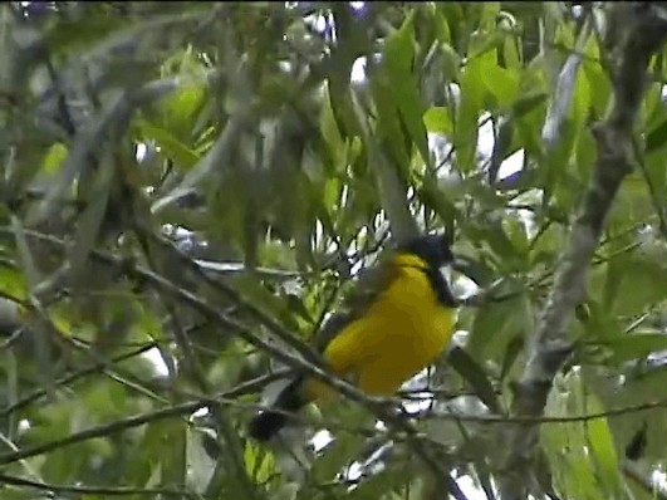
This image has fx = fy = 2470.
So which is further, the spot at pixel 589,356 or the bird at 377,329?

the bird at 377,329

Report the depth value at the spot at pixel 563,173. Round it.

roughly 1.2 m

Distance from camera to the spot at pixel 464,45: does it exceed 0.6 m?

yes

